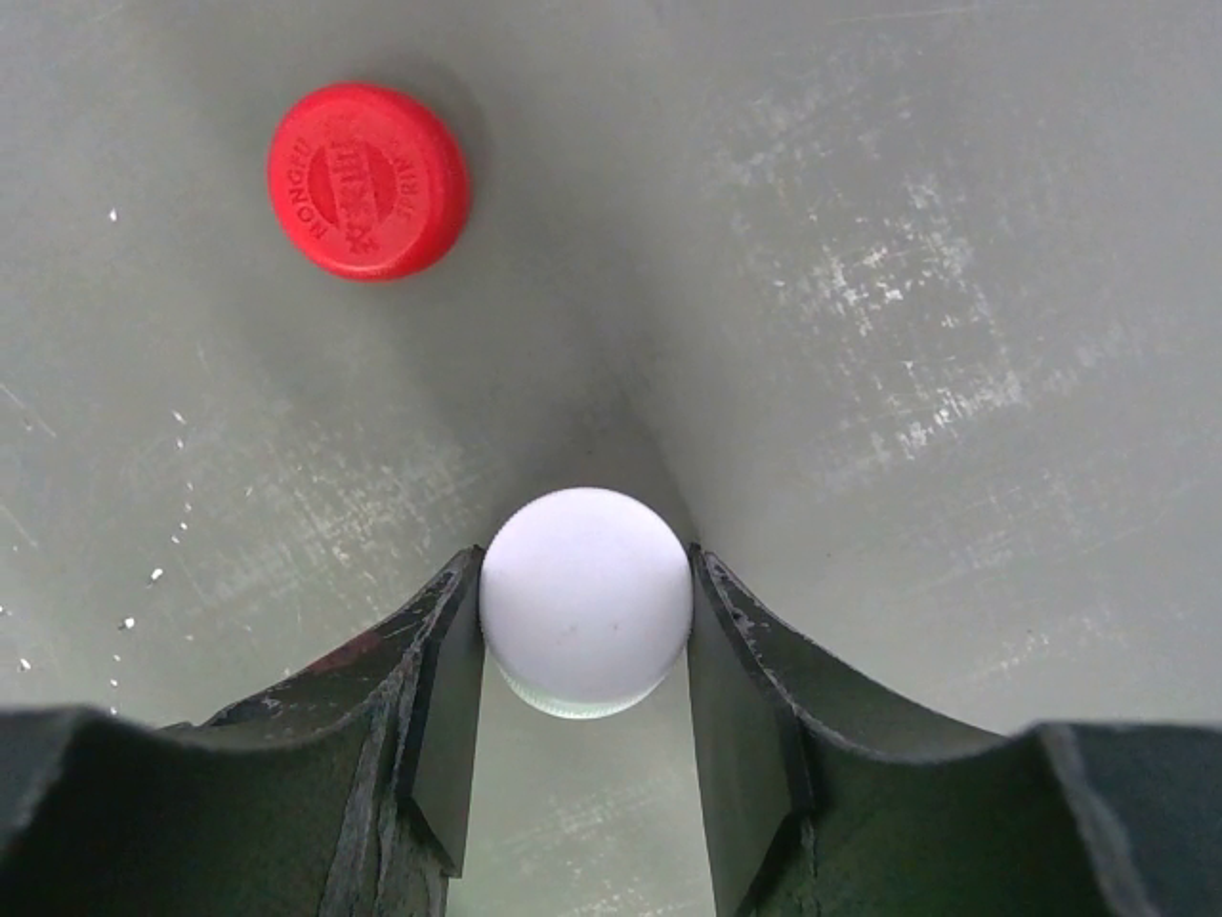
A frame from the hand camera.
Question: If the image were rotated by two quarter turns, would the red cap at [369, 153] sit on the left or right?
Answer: right

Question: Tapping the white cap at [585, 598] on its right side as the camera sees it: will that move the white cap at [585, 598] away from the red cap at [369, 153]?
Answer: no

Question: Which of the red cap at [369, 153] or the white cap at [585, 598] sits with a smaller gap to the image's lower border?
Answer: the white cap

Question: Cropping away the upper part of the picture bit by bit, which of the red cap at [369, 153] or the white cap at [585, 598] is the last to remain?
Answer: the white cap

